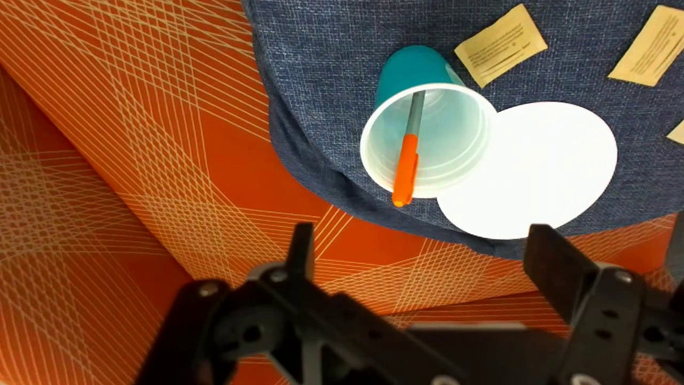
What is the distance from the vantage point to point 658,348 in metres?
0.114

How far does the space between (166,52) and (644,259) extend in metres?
1.110

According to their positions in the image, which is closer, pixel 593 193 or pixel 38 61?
pixel 593 193

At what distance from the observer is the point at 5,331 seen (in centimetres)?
61.6

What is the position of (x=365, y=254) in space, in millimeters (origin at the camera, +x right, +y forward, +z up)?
(48, 921, -143)

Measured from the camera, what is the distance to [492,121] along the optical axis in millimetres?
270

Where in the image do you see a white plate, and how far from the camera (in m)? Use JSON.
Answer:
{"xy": [535, 171], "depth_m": 0.438}

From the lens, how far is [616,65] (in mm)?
358

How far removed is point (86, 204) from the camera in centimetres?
73.7

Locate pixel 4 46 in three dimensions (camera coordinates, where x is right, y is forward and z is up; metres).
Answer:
(-0.534, 0.616, 0.230)

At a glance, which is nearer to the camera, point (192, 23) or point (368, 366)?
point (368, 366)

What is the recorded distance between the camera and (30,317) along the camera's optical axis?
0.640 m

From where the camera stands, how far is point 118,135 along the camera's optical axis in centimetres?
71.5

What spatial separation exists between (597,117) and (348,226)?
554 mm

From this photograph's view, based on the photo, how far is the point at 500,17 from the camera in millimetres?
334

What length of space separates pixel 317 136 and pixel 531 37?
0.710 feet

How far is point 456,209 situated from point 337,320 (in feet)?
1.320

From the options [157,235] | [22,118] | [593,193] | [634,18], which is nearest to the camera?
[634,18]
